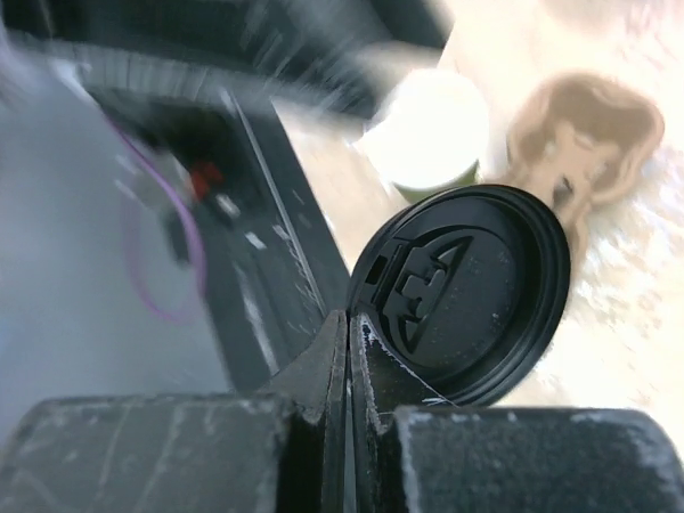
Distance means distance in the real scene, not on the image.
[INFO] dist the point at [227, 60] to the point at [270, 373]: 360 mm.
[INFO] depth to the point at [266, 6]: 93 mm.
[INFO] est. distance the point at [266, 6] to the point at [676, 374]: 386 mm.
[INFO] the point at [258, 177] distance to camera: 489 mm.
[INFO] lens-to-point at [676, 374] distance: 329 mm.
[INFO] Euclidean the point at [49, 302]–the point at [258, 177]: 294 mm.
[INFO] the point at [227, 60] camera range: 99 mm.
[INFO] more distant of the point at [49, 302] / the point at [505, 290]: The point at [49, 302].
